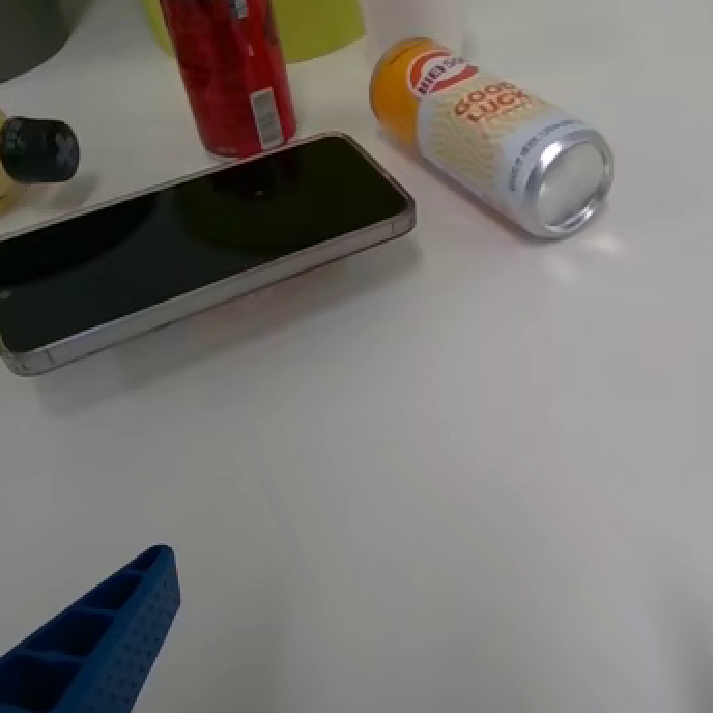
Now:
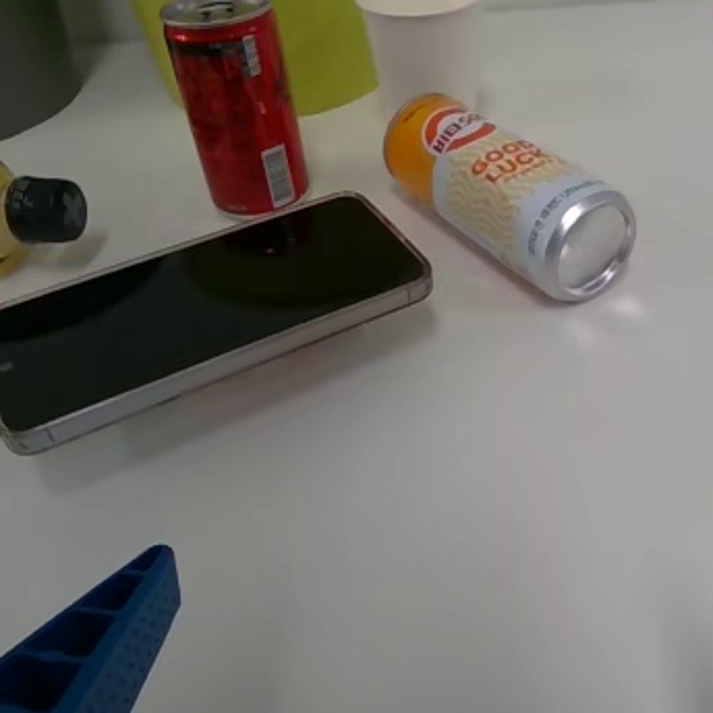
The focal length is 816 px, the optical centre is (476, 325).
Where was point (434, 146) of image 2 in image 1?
[418, 88]
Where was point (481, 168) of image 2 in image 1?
[464, 109]
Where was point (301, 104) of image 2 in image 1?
[289, 49]
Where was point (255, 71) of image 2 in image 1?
[243, 13]
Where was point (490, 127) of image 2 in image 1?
[473, 69]
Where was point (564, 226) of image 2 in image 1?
[543, 163]
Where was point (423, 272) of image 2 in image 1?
[407, 207]
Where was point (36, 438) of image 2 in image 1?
[36, 359]
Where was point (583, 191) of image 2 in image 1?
[562, 130]
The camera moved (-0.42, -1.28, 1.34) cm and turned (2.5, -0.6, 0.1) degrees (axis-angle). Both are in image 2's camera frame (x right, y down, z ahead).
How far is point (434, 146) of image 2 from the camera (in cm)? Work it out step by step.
In image 1: (418, 88)
Lens distortion: small
Without the rotation = (418, 88) rotated by (-2.5, 0.6, -0.1) degrees = (427, 126)
Shift in y = 126 - 146 = -20 px
Pixels from centre = 126 - 325 = -199 px
Depth = (focal length * move down - pixels from centre * move ahead) / shift = (816 * (-1.28) - (-199) * 1.34) / (-20) = (-1044.48 - (-266.66)) / (-20) = -777.82 / (-20) = 38.9 cm
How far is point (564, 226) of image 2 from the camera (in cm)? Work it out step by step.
In image 1: (543, 163)
Lens distortion: small
Without the rotation = (543, 163) rotated by (-2.5, 0.6, -0.1) degrees = (551, 199)
Shift in y = 199 - 226 = -27 px
Pixels from centre = 199 - 325 = -126 px
Depth = (focal length * move down - pixels from centre * move ahead) / shift = (816 * (-1.28) - (-126) * 1.34) / (-27) = (-1044.48 - (-168.84)) / (-27) = -875.64 / (-27) = 32.4 cm
